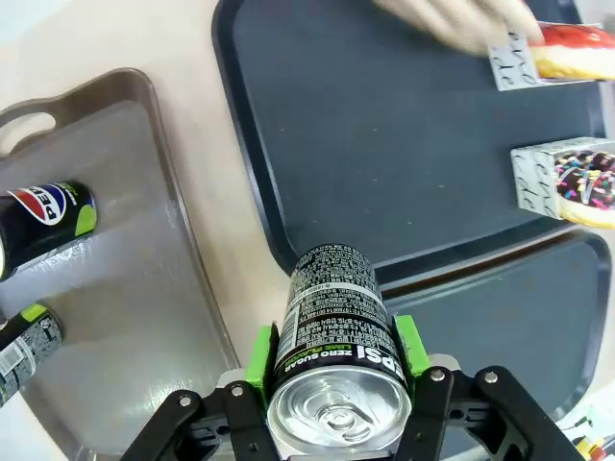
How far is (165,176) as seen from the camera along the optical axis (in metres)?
0.242

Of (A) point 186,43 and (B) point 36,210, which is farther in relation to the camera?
(A) point 186,43

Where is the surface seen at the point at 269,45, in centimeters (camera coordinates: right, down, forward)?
(-3.3, -14.8, 22.3)

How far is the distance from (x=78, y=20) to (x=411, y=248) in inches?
13.69

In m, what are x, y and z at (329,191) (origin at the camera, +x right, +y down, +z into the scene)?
(0.011, -0.042, 0.256)

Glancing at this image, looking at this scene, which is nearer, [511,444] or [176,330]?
[511,444]

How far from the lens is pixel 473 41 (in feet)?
0.743

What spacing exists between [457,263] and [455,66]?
165 mm

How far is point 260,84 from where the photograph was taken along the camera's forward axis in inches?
9.09

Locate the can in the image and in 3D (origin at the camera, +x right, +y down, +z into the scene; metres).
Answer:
[335,335], at (0.007, 0.029, 0.110)

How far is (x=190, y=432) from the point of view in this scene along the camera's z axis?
0.289ft

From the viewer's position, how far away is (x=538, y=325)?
309 mm

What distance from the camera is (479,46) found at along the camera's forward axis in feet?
0.752

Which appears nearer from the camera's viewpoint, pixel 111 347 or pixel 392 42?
pixel 392 42

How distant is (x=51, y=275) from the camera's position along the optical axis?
255 mm

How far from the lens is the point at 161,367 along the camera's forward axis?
0.287 metres

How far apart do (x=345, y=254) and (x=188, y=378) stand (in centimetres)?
21.3

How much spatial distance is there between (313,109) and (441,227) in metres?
0.138
